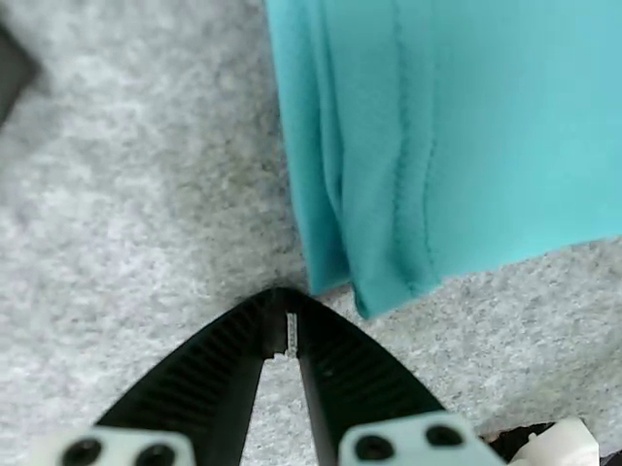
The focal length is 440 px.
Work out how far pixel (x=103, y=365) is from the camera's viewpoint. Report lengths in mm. About 123 mm.
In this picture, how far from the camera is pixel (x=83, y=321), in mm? About 113 mm.
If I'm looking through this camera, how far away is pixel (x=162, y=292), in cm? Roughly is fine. About 11 cm.
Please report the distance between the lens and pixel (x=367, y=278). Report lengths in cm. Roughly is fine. About 11 cm.
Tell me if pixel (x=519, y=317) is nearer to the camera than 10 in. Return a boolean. True
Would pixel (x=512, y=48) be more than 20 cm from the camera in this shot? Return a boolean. False
